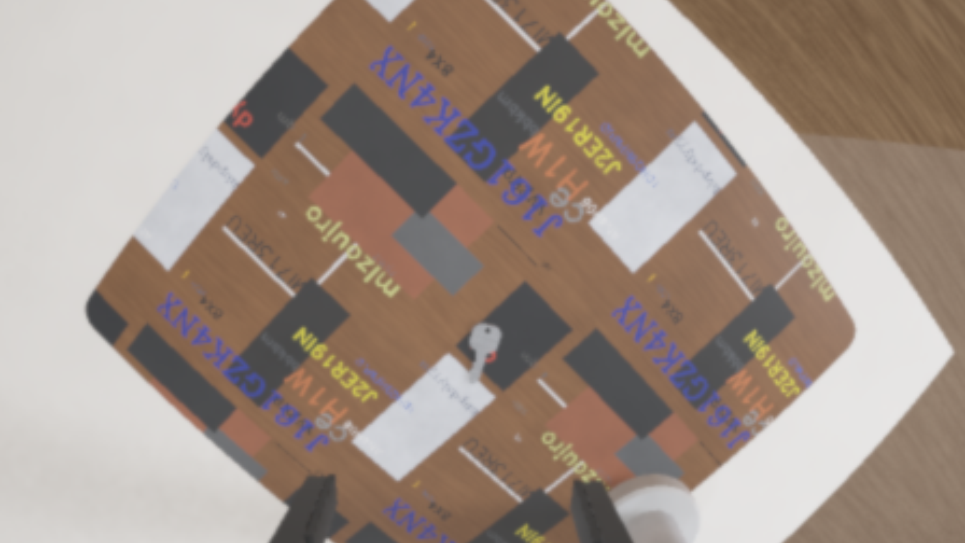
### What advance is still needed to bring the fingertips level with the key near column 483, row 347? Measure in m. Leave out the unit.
0.261

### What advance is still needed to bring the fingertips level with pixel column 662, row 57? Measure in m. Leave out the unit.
0.258

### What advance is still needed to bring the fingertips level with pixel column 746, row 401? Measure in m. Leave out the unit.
0.266

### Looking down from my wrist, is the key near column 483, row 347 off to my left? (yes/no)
no

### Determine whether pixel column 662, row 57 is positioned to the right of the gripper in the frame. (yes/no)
yes

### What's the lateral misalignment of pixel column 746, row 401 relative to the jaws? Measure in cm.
right by 22.2

